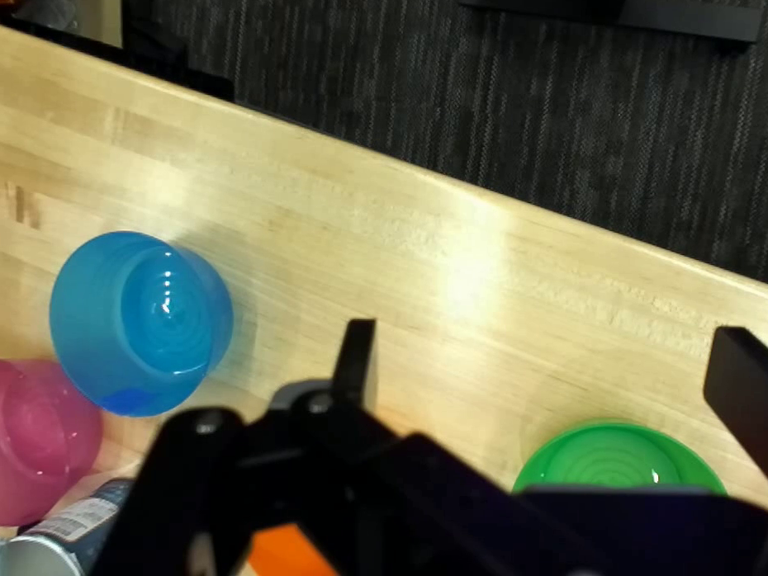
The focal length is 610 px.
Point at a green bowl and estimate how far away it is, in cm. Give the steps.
Pixel: (615, 460)
Endpoints: (531, 456), (701, 458)
Apparent size = sqrt((701 - 531)^2 + (458 - 456)^2) = 170 px
True size: about 9.7 cm
Distance from the camera = focal length * true size / apparent size = 610 * 9.7 / 170 = 34.8 cm
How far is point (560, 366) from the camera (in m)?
0.377
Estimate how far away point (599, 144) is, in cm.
112.9
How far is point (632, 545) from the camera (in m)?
0.084
